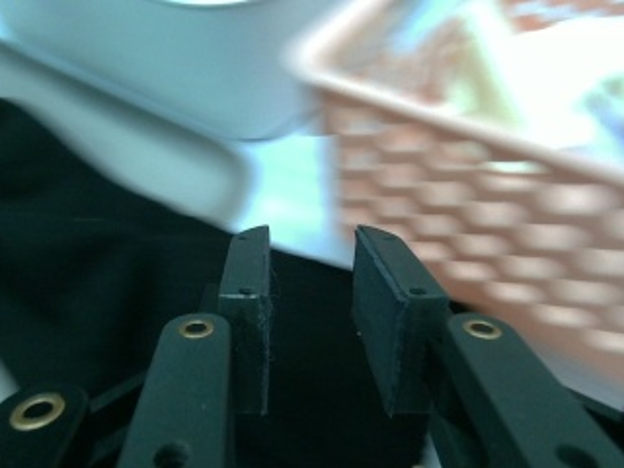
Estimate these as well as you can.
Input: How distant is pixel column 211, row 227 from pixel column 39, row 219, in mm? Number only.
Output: 85
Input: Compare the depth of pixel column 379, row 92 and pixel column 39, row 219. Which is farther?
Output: pixel column 39, row 219
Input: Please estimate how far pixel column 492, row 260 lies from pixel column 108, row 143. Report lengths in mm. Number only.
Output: 209
